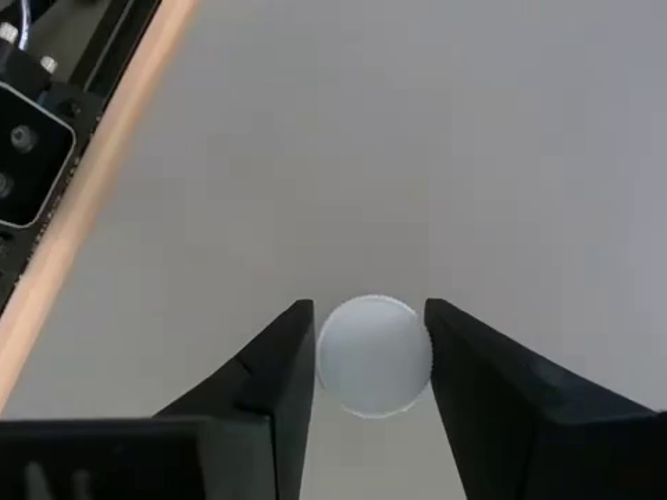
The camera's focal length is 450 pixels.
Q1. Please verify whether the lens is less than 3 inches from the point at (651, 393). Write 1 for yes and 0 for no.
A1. 0

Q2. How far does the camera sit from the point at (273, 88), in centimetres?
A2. 18.8 centimetres

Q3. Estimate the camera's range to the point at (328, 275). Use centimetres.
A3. 17.5 centimetres

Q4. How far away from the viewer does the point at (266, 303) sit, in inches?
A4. 6.8 inches

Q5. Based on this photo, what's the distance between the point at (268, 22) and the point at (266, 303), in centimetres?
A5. 12.0 centimetres

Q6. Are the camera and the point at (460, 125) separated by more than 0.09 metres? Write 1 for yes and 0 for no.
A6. 1

